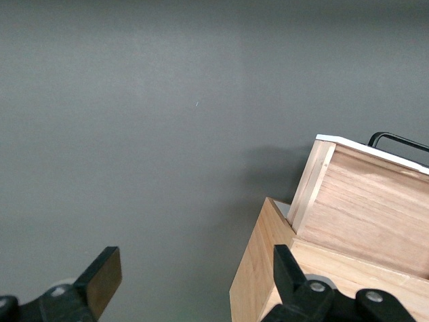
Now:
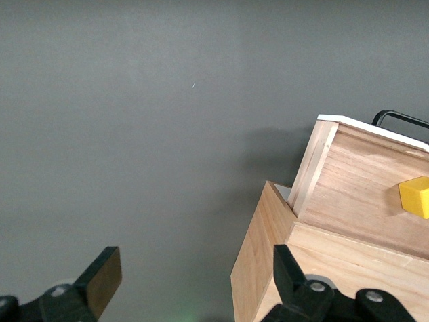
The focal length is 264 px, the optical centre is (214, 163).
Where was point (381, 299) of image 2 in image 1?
on the gripper
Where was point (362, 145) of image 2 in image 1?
[359, 164]
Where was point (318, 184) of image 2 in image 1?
[316, 201]
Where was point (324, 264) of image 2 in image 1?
hidden
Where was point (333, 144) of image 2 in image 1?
[331, 163]
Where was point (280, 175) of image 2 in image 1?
[280, 191]
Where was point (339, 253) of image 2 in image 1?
[337, 271]
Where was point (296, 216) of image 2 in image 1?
[295, 233]
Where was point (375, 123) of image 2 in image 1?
[371, 144]
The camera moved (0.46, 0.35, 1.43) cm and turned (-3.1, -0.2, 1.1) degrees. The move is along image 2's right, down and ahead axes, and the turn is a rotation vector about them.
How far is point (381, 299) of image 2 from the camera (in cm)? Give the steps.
In image 1: it moves with the camera, so can't triangulate
Depth by eye ≈ 9.4 cm
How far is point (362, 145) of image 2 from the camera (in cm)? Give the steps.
In image 1: (359, 164)
Lens distortion: small
With the camera's turn undone = (359, 164) rotated by (3.1, 0.2, -1.1) degrees = (360, 147)
Parallax in x = 360 - 362 = -2 px, too small to triangulate
Depth by eye ≈ 43.2 cm
